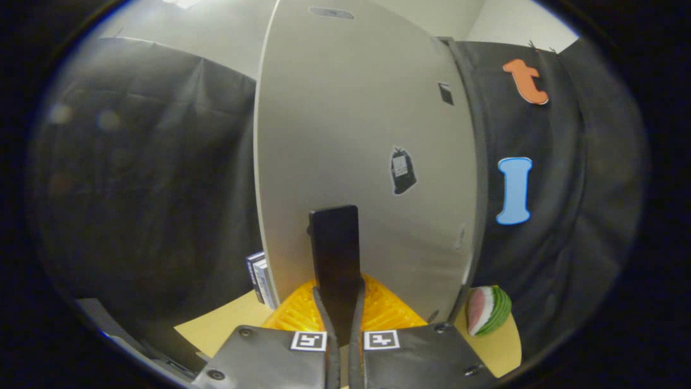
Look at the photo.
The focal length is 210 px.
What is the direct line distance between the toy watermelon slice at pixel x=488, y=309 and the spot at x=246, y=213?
42.4 inches
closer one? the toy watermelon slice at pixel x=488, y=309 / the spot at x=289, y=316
the spot at x=289, y=316
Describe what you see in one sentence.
A gripper with a black, flat object between its fingers faces a tall grey panel, with dark cloth on both sides, an orange and a blue letter-shaped cutout on the right, and a watermelon-like item below them.
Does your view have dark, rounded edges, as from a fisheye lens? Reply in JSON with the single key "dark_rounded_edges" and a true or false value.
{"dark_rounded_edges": true}
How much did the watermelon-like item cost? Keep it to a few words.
Can't tell from the photo.
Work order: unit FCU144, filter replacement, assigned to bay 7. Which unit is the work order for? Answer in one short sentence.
The work order is for unit FCU144.
